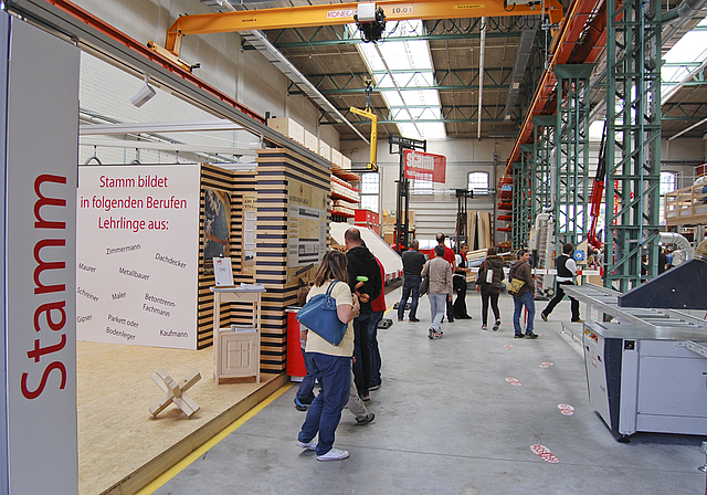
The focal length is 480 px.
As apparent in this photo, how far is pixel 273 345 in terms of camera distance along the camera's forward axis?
5496mm

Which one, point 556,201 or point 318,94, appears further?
point 318,94

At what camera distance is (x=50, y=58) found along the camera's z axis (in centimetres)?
216

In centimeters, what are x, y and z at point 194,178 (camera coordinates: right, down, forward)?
(-220, -96, 668)

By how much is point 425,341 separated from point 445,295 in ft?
3.05

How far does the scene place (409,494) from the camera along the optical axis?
313cm

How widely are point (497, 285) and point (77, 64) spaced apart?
784 cm

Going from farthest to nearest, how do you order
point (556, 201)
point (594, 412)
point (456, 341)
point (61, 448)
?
1. point (556, 201)
2. point (456, 341)
3. point (594, 412)
4. point (61, 448)

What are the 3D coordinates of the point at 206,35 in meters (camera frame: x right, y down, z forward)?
(-4.16, -5.96, 13.55)

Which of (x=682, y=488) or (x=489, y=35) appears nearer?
(x=682, y=488)

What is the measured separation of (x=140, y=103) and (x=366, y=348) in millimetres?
3038

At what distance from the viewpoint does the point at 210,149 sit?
7828 millimetres

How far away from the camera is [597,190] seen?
47.2 feet

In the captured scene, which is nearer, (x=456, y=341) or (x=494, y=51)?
(x=456, y=341)

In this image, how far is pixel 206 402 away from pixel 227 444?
744 mm

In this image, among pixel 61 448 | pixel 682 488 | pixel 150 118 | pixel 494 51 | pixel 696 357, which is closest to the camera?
pixel 61 448

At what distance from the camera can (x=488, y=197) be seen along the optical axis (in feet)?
90.9

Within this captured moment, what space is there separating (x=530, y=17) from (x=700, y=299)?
448 inches

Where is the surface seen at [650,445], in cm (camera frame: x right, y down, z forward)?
(246, 164, 398)

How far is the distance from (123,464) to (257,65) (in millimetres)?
16132

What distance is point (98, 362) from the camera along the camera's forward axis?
19.3ft

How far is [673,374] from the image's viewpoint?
400cm

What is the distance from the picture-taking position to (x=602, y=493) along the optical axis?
3178mm
